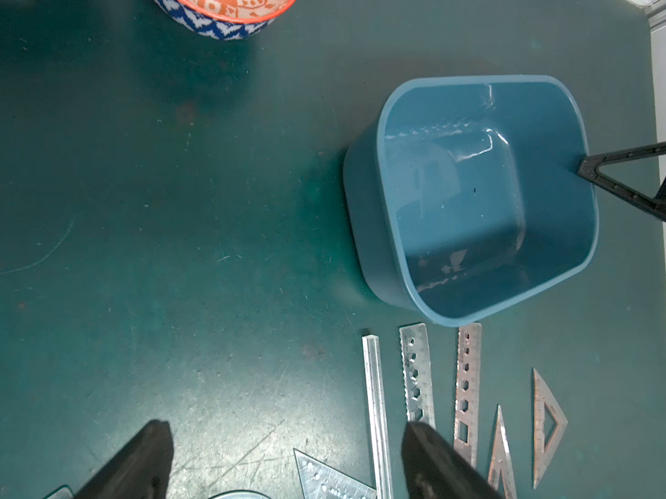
Question: In which direction and by how much should the end effector translate sideways to align with the strips at (417, 371)?
Answer: Right by 11.8 centimetres.

Question: In which direction and by how much should the end effector translate sideways to align with the box at (360, 204)?
Answer: Right by 5.3 centimetres.

Question: In the approach direction, what's the distance between the fingertips and the strips at (417, 371)?
Answer: 15.0 centimetres.

Question: Vertical offset of the box at (360, 204) w.r.t. gripper axis, gripper frame.
Answer: Up by 2.4 centimetres.

